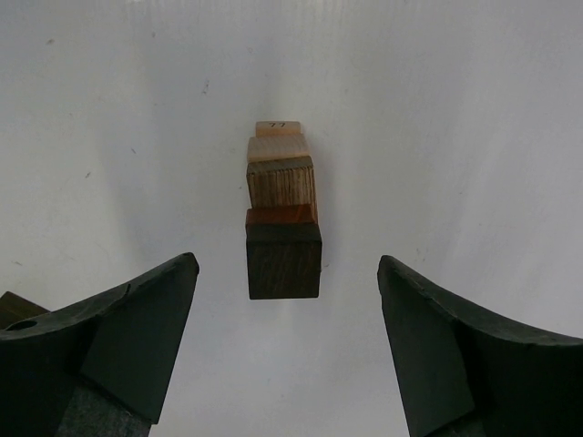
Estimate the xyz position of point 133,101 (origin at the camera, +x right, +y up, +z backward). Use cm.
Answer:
(-9.0, 6.2, -19.3)

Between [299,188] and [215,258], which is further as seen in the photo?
[215,258]

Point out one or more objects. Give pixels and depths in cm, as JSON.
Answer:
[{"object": "dark brown block", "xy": [284, 259], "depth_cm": 14.4}]

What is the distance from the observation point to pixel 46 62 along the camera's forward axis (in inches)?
7.11

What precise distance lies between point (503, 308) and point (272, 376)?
0.667ft

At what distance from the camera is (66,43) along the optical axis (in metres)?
0.18

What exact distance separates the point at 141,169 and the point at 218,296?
0.11m

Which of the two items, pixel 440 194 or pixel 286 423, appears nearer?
pixel 440 194

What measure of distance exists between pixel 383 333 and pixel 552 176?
17.0 centimetres

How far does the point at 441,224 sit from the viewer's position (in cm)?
24.6

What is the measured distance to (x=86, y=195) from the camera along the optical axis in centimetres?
21.8

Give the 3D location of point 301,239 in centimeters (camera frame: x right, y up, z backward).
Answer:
(0.1, -0.9, -14.2)

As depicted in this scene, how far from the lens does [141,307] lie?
0.10 metres

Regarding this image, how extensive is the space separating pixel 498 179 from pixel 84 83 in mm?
252

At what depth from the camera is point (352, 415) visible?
1.159ft

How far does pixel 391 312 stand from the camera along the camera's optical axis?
0.409 ft

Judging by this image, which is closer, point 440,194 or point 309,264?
point 309,264

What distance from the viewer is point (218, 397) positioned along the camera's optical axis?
32.5 cm
